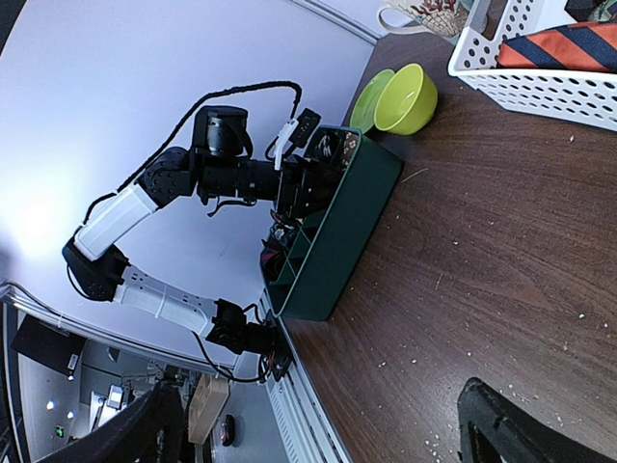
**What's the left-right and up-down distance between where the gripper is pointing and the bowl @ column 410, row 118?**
Right by 12.4 cm; up by 6.0 cm

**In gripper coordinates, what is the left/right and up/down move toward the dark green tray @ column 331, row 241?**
Right by 2.1 cm; down by 10.6 cm

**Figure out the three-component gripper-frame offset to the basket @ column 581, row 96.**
Right by 19.2 cm; up by 10.8 cm; forward by 13.0 cm

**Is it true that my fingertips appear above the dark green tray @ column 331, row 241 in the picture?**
No

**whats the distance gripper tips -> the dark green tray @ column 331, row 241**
About 35.4 cm

